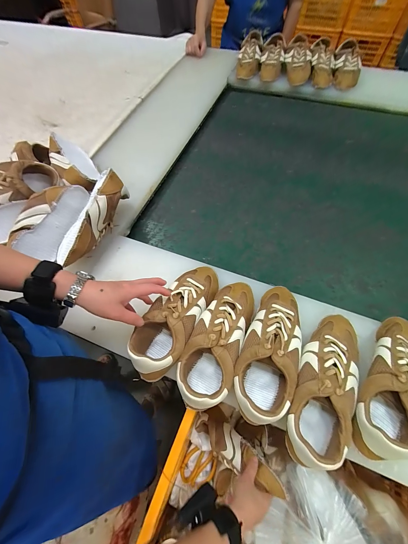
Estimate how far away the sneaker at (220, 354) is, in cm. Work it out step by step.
Opposite edges: (233, 283), (194, 410)
True size across the view ≈ 23.4 cm
Size in the image = √((233 - 194)² + (410 - 283)²) = 133 px
Focal length ≈ 230 px
Depth = focal length × true size / size in the image = 230 × 23.4 / 133 = 40.5 cm
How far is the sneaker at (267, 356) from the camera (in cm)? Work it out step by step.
Opposite edges: (279, 287), (258, 425)
True size across the view ≈ 23.7 cm
Size in the image = √((279 - 258)² + (425 - 287)²) = 140 px
Depth = focal length × true size / size in the image = 230 × 23.7 / 140 = 38.9 cm
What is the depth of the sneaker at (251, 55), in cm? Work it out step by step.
Opposite edges: (255, 30), (244, 80)
True size across the view ≈ 20.8 cm
Size in the image = √((255 - 244)² + (80 - 30)²) = 51 px
Depth = focal length × true size / size in the image = 230 × 20.8 / 51 = 93.8 cm
